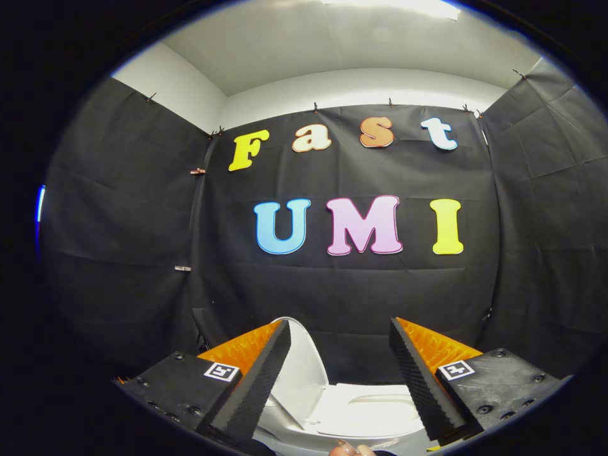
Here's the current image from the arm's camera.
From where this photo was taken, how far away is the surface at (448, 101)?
Close to 96.5 centimeters.
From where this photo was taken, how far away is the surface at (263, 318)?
Close to 97.1 centimeters.
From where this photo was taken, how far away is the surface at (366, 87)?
Close to 120.2 centimeters.
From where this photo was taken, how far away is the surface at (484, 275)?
Close to 67.8 centimeters.
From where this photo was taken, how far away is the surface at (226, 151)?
Close to 134.0 centimeters.
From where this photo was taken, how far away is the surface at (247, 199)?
Close to 115.3 centimeters.
